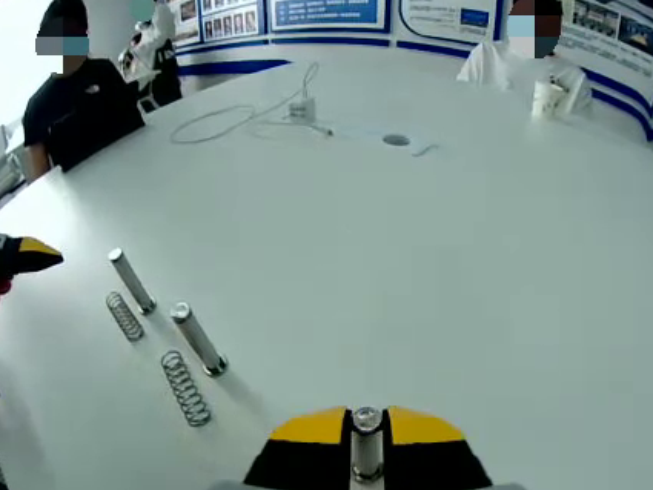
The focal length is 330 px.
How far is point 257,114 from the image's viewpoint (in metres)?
0.572

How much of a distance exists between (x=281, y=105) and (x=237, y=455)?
0.607 meters

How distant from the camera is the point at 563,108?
763 mm

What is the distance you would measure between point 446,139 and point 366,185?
0.622 feet

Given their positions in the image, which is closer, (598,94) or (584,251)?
(584,251)

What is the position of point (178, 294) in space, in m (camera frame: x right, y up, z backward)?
(-0.120, -0.038, -0.240)

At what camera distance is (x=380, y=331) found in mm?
203

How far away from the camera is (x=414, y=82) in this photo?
0.751 metres

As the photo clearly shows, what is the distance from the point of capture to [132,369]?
0.616ft

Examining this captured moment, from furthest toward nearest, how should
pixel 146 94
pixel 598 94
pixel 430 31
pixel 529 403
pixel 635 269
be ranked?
pixel 146 94, pixel 430 31, pixel 598 94, pixel 635 269, pixel 529 403

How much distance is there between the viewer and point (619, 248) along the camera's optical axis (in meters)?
0.242

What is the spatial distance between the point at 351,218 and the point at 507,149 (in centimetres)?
30.1

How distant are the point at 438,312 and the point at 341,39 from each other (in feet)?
8.251

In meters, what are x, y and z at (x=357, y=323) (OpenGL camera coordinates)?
(0.020, -0.052, -0.210)

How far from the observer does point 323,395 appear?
0.565 ft

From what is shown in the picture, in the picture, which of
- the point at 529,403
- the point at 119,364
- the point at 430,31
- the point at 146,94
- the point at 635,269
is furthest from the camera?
the point at 146,94

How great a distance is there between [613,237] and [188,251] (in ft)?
1.465

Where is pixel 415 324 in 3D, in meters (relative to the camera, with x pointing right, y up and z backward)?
(0.058, -0.053, -0.204)

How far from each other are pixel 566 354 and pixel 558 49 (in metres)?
1.988

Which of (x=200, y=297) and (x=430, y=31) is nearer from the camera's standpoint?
(x=200, y=297)

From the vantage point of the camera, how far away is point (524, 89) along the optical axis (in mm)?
882

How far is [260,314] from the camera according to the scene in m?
0.221

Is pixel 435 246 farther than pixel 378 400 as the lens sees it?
Yes
